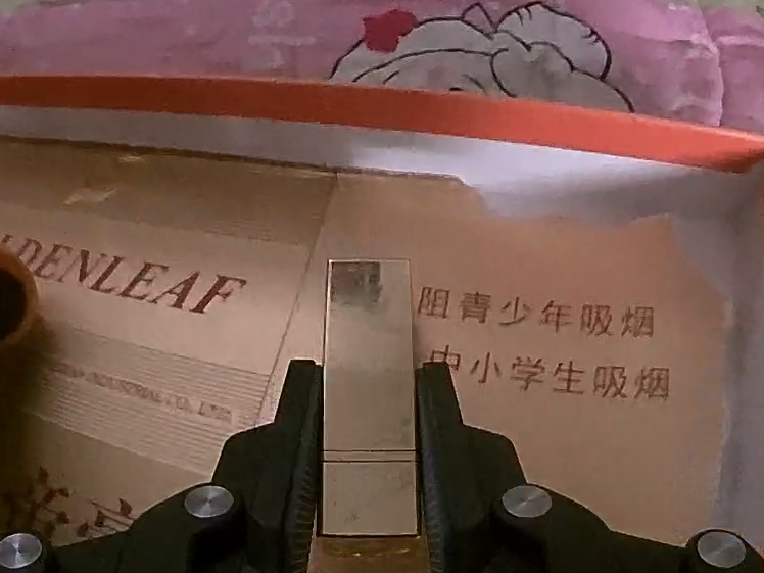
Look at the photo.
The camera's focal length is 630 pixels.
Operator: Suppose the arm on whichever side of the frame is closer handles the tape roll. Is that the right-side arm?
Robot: no
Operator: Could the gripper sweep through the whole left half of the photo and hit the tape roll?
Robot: yes
